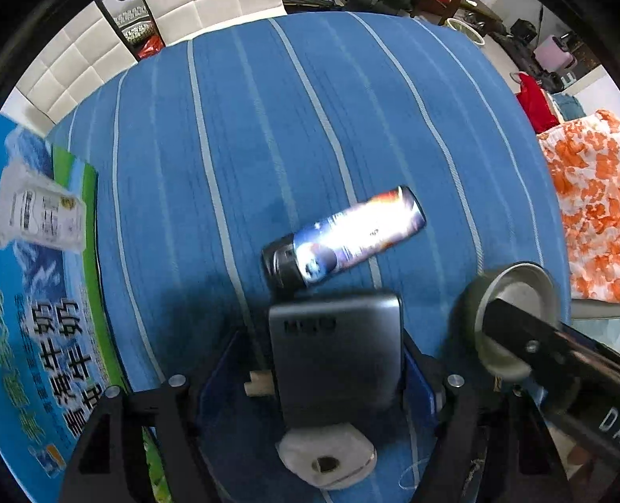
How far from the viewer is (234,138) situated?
12.0 cm

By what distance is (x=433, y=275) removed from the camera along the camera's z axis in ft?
0.387

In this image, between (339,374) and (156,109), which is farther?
(156,109)

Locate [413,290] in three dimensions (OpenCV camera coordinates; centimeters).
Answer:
(5.4, 2.0, 11.7)

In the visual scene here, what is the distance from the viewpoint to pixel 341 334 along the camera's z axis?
8.5 cm

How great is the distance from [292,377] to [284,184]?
0.293 ft

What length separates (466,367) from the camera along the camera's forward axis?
0.376 ft

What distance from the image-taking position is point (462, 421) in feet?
0.147

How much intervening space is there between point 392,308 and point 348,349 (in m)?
0.023

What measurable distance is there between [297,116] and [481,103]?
0.488 ft

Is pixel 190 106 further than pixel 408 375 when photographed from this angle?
Yes

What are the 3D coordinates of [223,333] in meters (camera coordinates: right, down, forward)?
(-0.044, 0.041, 0.112)

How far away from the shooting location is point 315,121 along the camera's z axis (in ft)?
0.401

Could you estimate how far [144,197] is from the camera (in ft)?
0.381

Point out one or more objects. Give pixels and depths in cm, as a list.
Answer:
- blue striped cloth (273, 115): 12.2 cm
- small spray can (345, 238): 10.9 cm
- white round gadget (327, 460): 9.1 cm
- grey power bank (337, 353): 8.5 cm

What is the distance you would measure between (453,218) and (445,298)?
46 mm

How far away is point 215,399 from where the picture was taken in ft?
0.222
